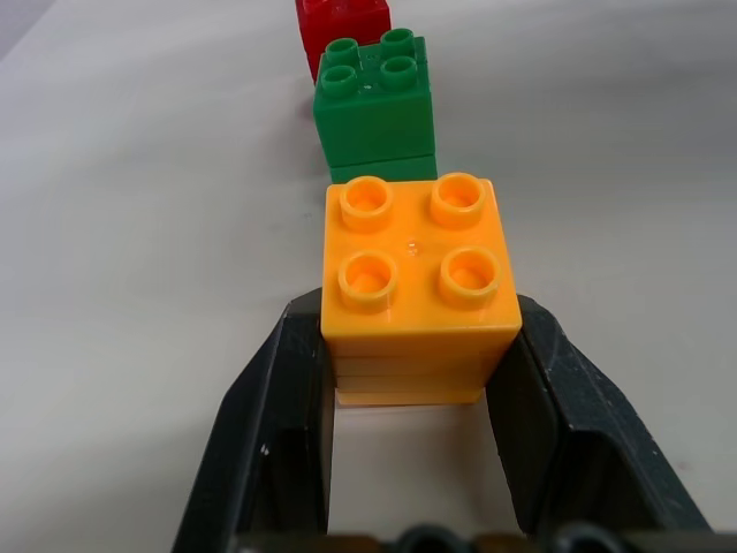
gripper opening for the green cube located at x=372, y=108 (centimeters): 3
estimated depth of the green cube located at x=372, y=108 (centimeters): 11
